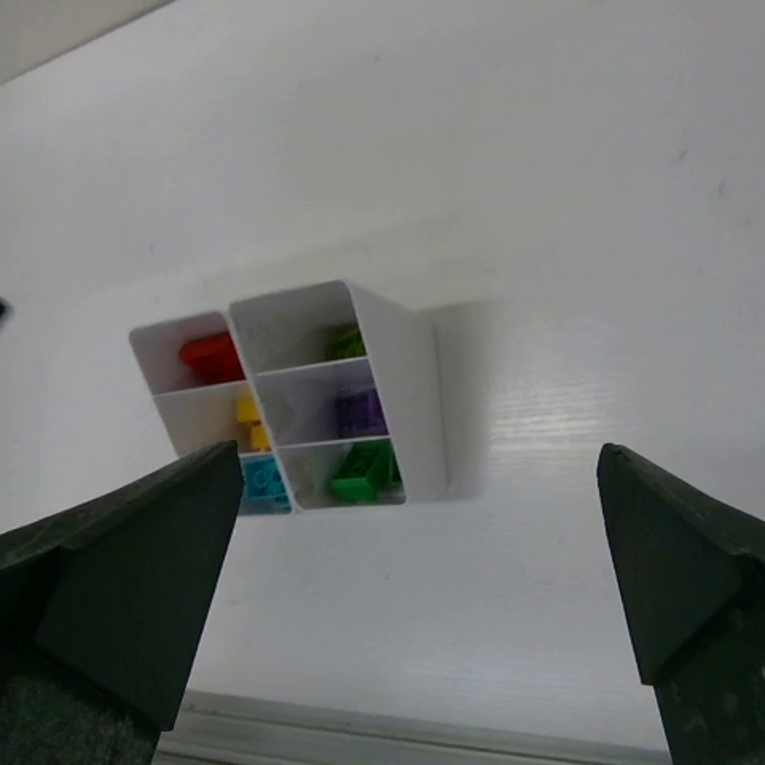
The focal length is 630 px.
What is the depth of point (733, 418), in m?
0.406
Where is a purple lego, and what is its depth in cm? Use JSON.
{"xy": [357, 410], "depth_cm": 51.4}
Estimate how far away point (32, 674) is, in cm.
7.5
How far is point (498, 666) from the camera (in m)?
0.459
